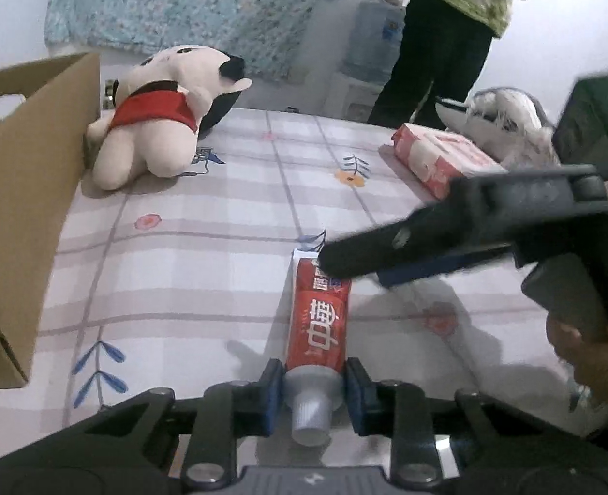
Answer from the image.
Tell me the distance from the camera to the white plush dog at (155, 122). (in inches) Number only. 11.1
For the checked bedsheet at (194, 263) and pixel (305, 45), whose distance to the camera is larger? pixel (305, 45)
For this image, is the camera closer to the person at (445, 40) or not, when compared with pixel (329, 378)? No
I need to know which of pixel (282, 178) and the red toothpaste tube at (319, 321) is farther from the camera. pixel (282, 178)
Give me the range from the camera to pixel (176, 67). (in inches) Number only. 12.7
Say the depth of pixel (294, 100). (in inches) Number only. 67.3
From this vantage point, how far off is pixel (83, 174), in inches? Number only. 11.5
How far off is pixel (447, 25) from whoever took this picture, in inches? Number only. 35.5
